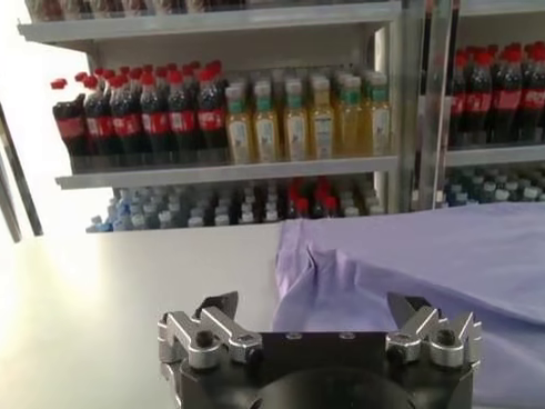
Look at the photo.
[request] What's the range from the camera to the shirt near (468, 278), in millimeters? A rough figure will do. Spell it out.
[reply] Three hundred ten millimetres
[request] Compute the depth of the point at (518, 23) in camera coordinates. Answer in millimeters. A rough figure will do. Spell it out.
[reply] One thousand one hundred thirty-nine millimetres
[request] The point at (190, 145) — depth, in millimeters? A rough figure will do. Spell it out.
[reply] Nine hundred sixty millimetres
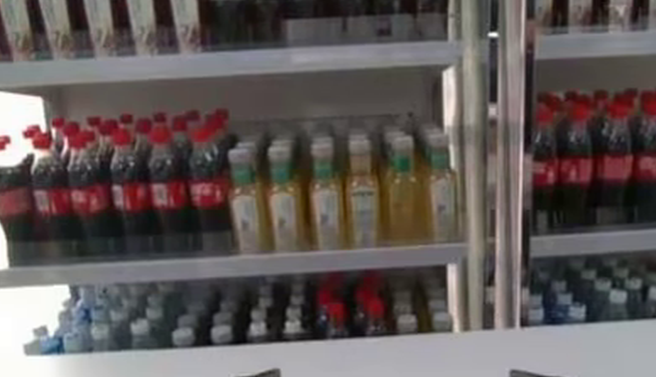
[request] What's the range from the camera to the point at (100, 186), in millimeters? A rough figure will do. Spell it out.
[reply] One thousand thirty-two millimetres
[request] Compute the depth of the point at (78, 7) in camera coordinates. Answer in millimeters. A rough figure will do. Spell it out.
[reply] One thousand twenty-seven millimetres
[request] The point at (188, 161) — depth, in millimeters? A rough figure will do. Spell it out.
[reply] One thousand thirty-eight millimetres
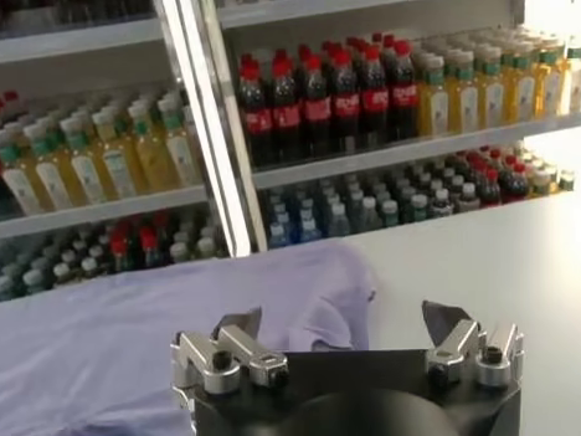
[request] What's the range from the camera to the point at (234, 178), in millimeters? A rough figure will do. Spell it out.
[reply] Nine hundred eight millimetres
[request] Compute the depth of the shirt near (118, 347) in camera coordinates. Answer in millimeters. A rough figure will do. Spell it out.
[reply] Three hundred eighty-four millimetres
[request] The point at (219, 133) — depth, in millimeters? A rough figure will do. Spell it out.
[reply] Eight hundred seventy-three millimetres
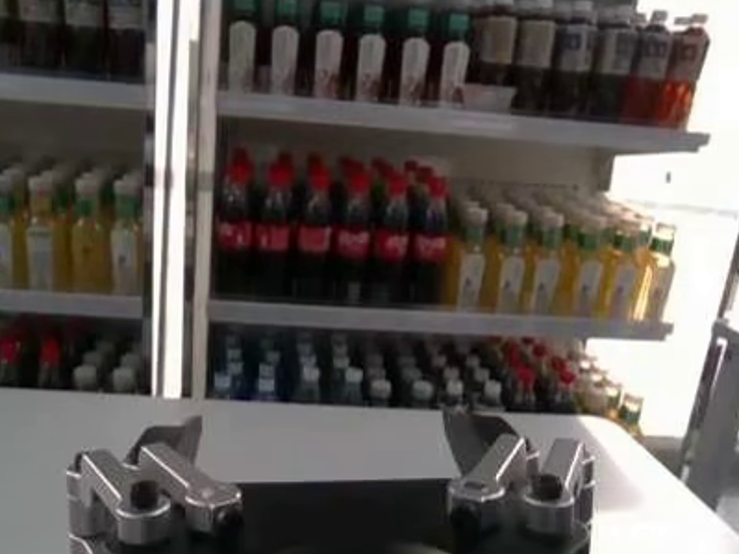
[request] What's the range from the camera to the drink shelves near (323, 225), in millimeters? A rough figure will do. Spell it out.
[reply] One thousand ninety millimetres
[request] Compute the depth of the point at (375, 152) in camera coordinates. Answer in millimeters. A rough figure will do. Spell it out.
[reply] One thousand four hundred eleven millimetres
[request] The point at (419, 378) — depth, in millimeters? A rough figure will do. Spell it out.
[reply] One thousand two hundred twenty-nine millimetres
